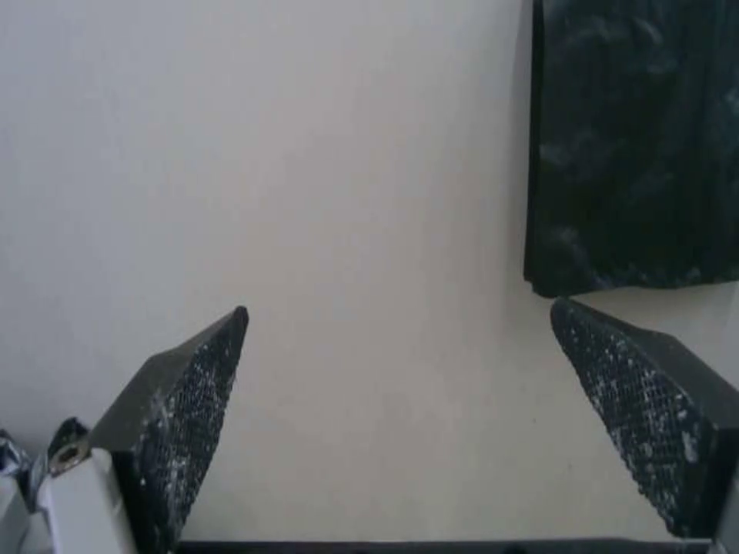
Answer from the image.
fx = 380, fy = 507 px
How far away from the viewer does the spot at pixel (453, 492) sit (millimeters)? approx. 622mm
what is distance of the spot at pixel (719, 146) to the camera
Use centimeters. approx. 42.4cm
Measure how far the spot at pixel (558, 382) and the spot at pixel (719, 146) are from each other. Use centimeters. approx. 28.6cm
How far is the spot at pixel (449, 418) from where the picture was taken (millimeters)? approx. 583mm
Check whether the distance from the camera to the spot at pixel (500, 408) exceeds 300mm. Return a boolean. true
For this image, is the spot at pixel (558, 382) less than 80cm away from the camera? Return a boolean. true
